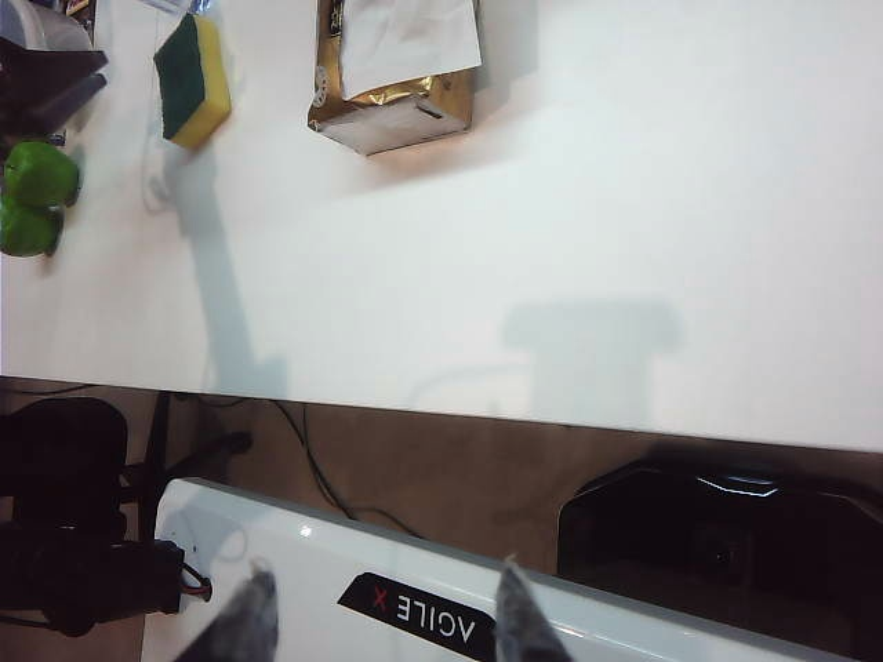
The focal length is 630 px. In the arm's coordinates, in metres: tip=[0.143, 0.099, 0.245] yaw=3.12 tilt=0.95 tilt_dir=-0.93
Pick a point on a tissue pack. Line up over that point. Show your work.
Tissue pack: at (424, 109)
Where the gripper would land: (782, 484)
Error right in the picture ~ -0.167 m
Error up in the picture ~ 0.201 m
Picture right, in the arm's axes = (cos(yaw), sin(yaw)) = (cos(3.12), sin(3.12)) = (-1.000, 0.022)
Picture up, in the arm's axes = (-sin(yaw), cos(yaw)) = (-0.022, -1.000)
Move = error right * picture right + error up * picture up = -0.167 * (-1.000, 0.022) + 0.201 * (-0.022, -1.000) = (0.163, -0.205) m
Goal = tip + move = (0.143, 0.099) + (0.163, -0.205) = (0.306, -0.106) m
Length of the move = sqrt(0.163**2 + (-0.205)**2) = 0.262 m
Lined up to begin with (within 0.02 m)? 0.262 >= 0.02, so no
